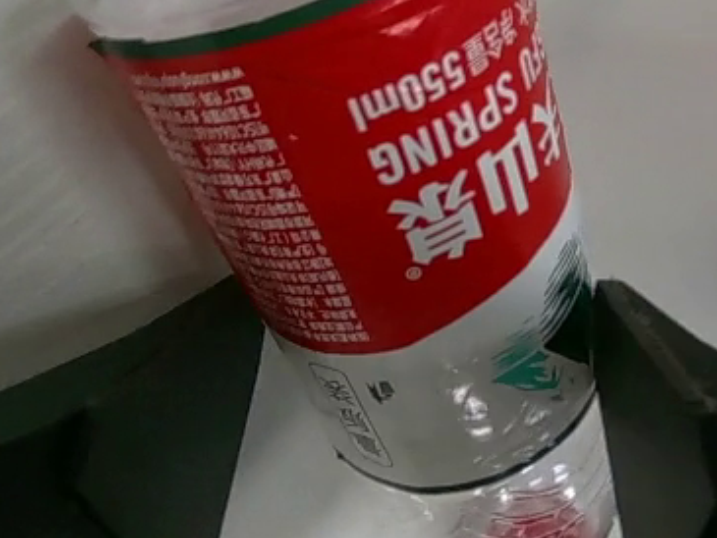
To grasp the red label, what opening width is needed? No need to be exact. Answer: 5 centimetres
